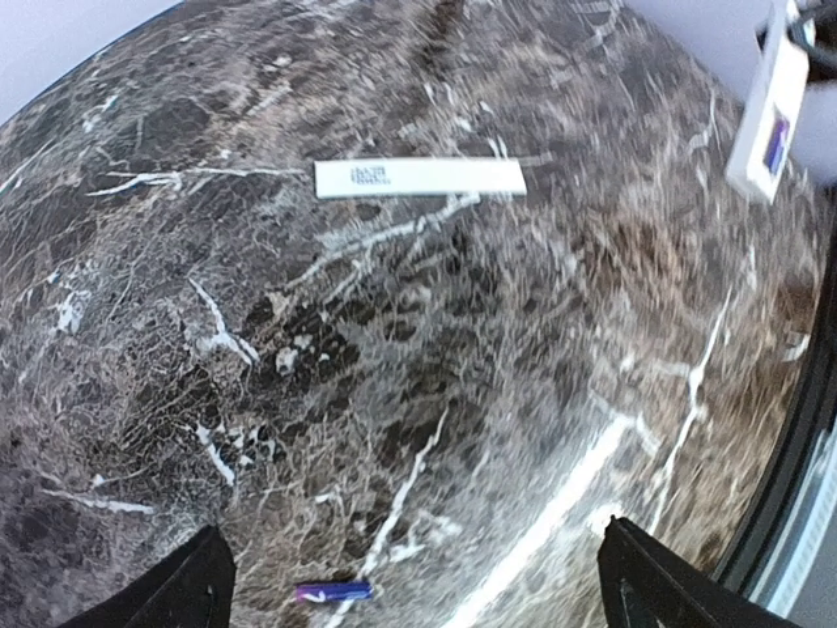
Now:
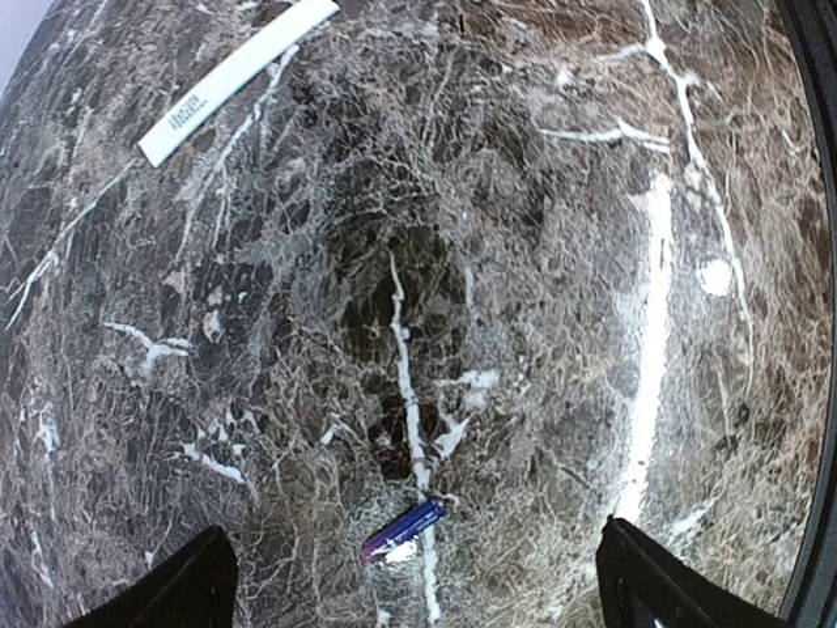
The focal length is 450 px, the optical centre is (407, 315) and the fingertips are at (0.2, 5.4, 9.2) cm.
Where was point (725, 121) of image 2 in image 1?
[702, 453]
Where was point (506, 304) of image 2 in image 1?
[495, 490]
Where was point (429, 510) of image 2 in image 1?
[359, 590]
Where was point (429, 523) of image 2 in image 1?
[353, 598]
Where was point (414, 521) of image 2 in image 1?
[344, 591]
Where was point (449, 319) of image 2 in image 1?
[454, 476]
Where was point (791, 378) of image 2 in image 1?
out of view
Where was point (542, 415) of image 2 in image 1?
[471, 571]
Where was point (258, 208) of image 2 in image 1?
[376, 302]
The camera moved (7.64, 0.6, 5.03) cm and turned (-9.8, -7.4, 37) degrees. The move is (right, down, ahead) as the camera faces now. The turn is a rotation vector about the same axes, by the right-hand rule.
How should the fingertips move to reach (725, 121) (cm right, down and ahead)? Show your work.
Same point in image 1: (702, 453)
Lens distortion: too large to triangulate
Depth ≈ 18.9 cm
Right of the camera ≈ 17.6 cm
Down from the camera ≈ -10.8 cm
Offset = (right, down, depth) - fingertips = (17.6, -10.8, 18.9) - (0.2, 5.4, 9.2) = (17.4, -16.2, 9.7) cm
Between the fingers? no
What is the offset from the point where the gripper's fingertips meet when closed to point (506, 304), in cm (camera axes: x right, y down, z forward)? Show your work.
Same point in image 1: (495, 490)
Lens distortion: too large to triangulate
Depth ≈ 19.5 cm
Right of the camera = (x - centre x) × depth / focal length = (506 - 407) × 19.5 / 450 = 4.3 cm
Down from the camera = (y - centre y) × depth / focal length = (304 - 315) × 19.5 / 450 = -0.5 cm
Offset = (right, down, depth) - fingertips = (4.3, -0.5, 19.5) - (0.2, 5.4, 9.2) = (4.1, -5.9, 10.3) cm
Between the fingers? no
